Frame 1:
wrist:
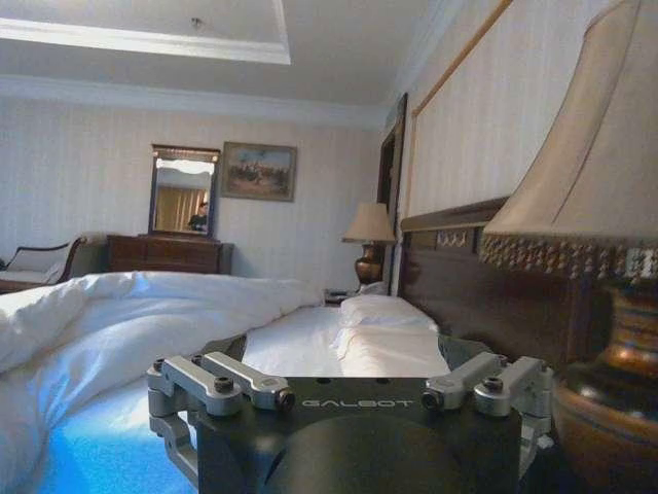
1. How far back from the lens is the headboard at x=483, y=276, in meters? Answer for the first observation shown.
1.42m
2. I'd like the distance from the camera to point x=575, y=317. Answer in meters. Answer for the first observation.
0.88m
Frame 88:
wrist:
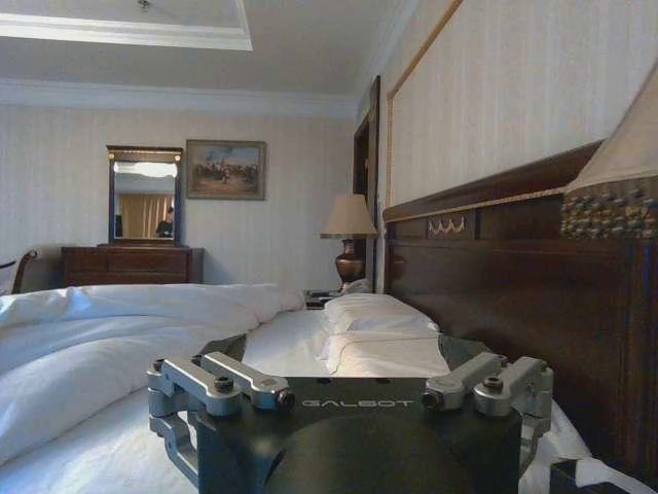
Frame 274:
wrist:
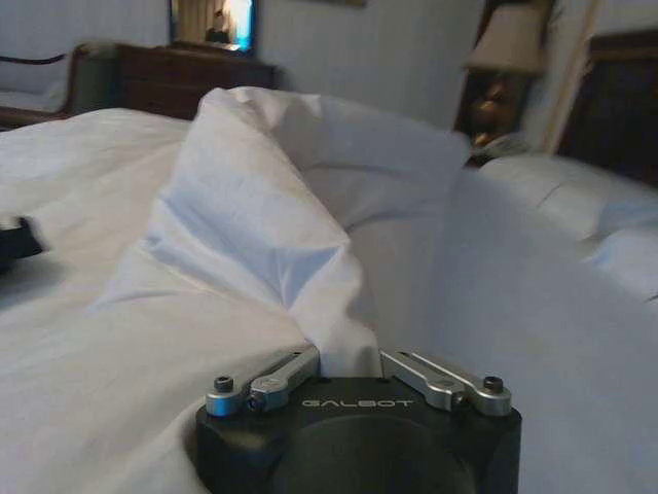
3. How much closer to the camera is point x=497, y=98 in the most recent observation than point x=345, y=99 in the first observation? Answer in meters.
2.00m
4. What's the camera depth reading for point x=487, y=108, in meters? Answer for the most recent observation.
2.25m
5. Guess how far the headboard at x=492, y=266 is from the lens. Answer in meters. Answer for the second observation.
1.21m
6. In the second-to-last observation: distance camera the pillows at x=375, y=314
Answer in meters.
1.69m
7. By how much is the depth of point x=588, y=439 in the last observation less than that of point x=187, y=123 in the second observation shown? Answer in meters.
3.66m
